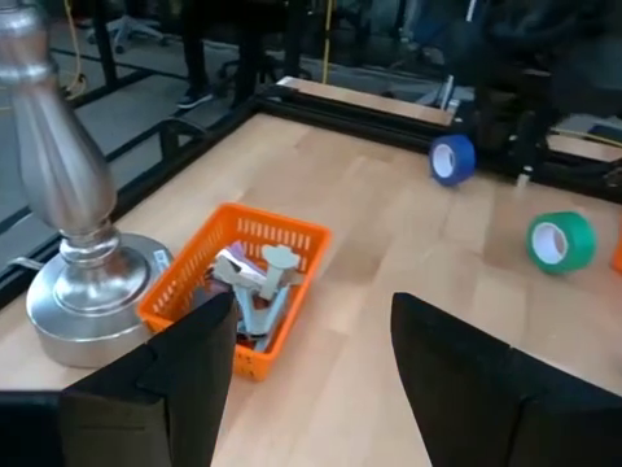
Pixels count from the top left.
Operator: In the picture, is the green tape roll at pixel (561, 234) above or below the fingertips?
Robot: above
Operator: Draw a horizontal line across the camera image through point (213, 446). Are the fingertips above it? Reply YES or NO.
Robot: YES
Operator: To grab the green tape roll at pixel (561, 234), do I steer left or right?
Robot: right
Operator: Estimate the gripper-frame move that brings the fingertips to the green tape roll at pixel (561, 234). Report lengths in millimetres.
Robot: right: 275 millimetres, then down: 82 millimetres, then forward: 293 millimetres
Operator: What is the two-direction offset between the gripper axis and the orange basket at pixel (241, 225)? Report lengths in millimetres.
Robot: left: 43 millimetres, then down: 75 millimetres
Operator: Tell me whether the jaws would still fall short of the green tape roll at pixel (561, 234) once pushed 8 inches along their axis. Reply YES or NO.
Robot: YES
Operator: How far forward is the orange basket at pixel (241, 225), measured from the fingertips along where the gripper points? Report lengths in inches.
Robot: approx. 12 inches
